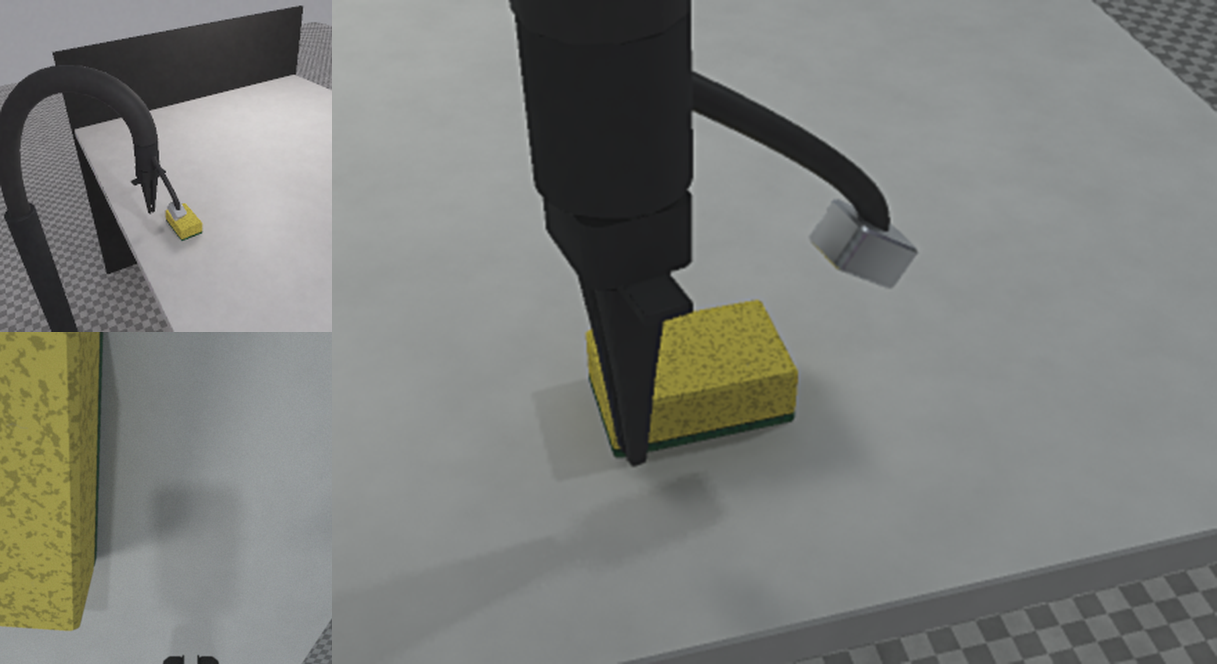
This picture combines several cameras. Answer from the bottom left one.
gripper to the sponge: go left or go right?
Left, no doubt.
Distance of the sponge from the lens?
Somewhere near 88 millimetres.
